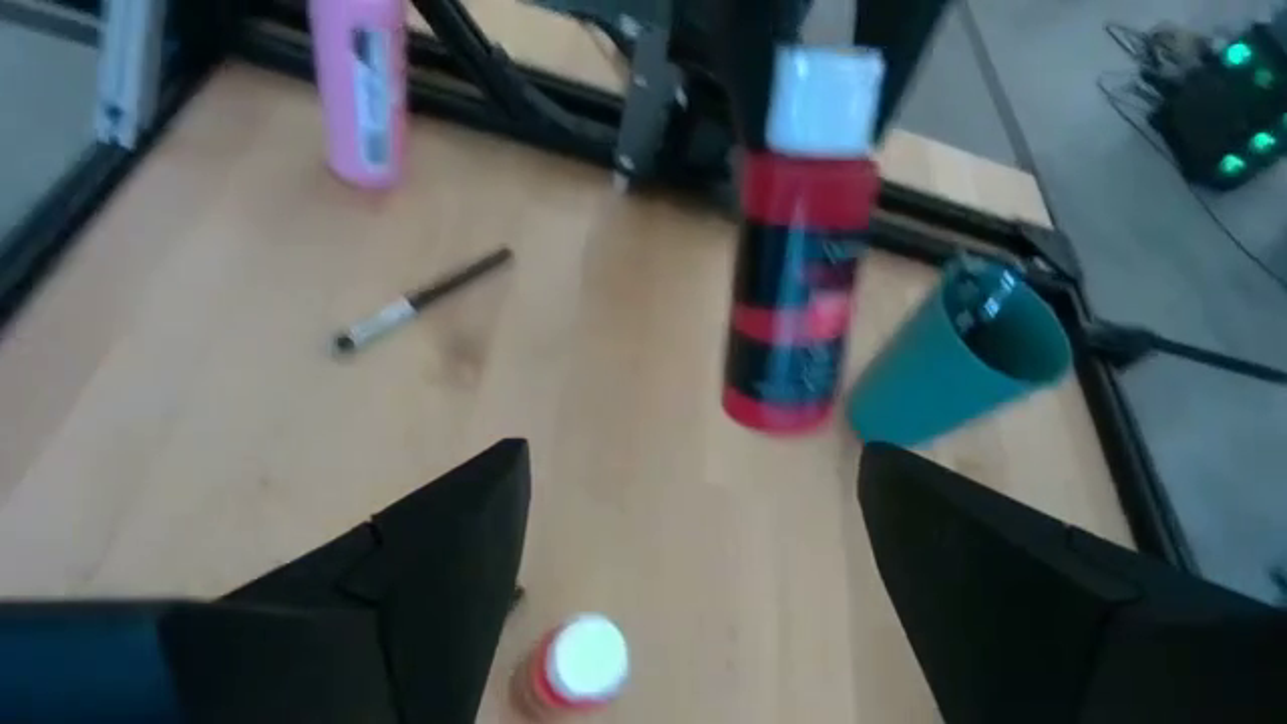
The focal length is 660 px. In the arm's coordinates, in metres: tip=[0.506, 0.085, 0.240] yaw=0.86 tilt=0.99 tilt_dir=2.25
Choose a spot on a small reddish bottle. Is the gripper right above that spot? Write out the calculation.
Small reddish bottle: at (566, 668)
Spot straight below the gripper: (553, 649)
Error right in the image ≈ 0.004 m
Error up in the image ≈ -0.007 m
Image right, in the arm's axes = (cos(yaw), sin(yaw)) = (cos(0.86), sin(0.86)) = (0.652, 0.758)
Image up, in the arm's axes = (-sin(yaw), cos(yaw)) = (-0.758, 0.652)
Move = error right * image right + error up * image up = 0.004 * (0.652, 0.758) + (-0.007) * (-0.758, 0.652) = (0.008, -0.002) m
New position = tip + move = (0.506, 0.085) + (0.008, -0.002) = (0.514, 0.083) m
Length of the move = sqrt(0.008^2 + (-0.002)^2) = 0.008 m
Lined up (within 0.02 m)? 0.008 < 0.02, so yes
